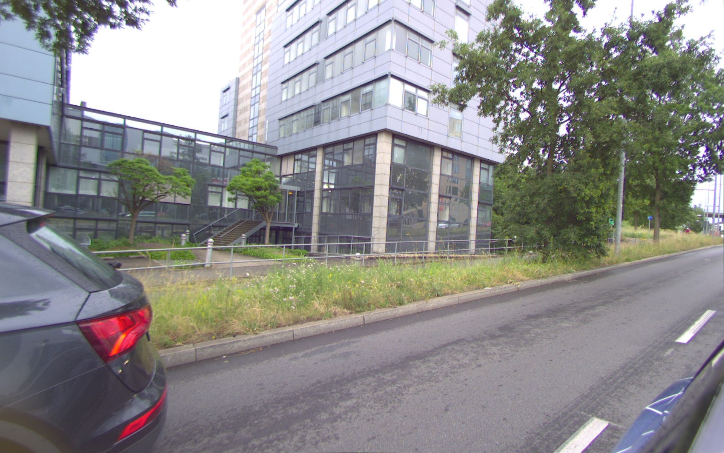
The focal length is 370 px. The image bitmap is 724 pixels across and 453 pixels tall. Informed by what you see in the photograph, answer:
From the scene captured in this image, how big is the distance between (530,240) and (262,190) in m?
17.7

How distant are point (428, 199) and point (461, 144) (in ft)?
16.5

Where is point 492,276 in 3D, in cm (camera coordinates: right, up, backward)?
(324, -126, -895)

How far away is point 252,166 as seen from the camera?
26580 millimetres

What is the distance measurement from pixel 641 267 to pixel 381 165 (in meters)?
14.7

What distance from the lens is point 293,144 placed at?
32876mm

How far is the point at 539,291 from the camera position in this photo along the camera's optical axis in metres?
8.37

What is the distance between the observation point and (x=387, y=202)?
24.3 meters

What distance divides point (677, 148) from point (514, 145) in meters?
14.6

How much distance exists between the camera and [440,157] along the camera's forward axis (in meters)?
27.4

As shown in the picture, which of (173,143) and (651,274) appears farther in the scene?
(173,143)

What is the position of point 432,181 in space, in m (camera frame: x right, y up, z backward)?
(5.48, 2.86, -27.10)

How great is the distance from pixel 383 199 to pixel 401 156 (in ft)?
10.8

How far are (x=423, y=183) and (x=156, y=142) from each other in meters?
20.8

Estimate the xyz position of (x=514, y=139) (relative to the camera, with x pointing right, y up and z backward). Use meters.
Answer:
(5.88, 2.95, -13.96)

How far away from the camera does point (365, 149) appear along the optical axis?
25712 mm

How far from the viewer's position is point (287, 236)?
36.1 m

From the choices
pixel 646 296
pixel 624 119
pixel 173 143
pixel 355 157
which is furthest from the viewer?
pixel 173 143

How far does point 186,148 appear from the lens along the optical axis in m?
35.4

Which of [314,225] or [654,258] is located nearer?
[654,258]

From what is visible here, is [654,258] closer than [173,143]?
Yes

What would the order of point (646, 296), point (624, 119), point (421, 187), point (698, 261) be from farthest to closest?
point (421, 187)
point (698, 261)
point (624, 119)
point (646, 296)

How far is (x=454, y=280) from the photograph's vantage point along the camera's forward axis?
806 cm
